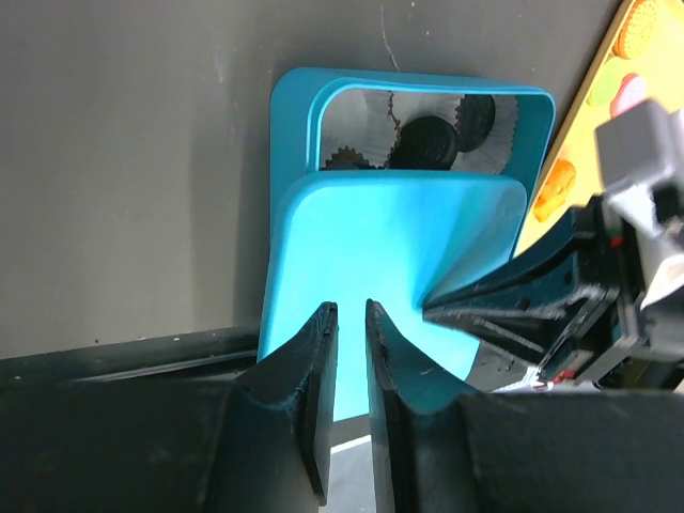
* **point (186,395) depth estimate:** 3.4 cm
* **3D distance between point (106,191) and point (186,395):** 22.1 cm
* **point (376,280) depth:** 25.2 cm
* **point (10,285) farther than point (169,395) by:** 17.9 cm
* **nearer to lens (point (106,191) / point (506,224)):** point (106,191)
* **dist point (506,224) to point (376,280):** 10.4 cm
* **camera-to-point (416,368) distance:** 8.7 cm
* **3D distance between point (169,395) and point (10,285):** 24.0 cm
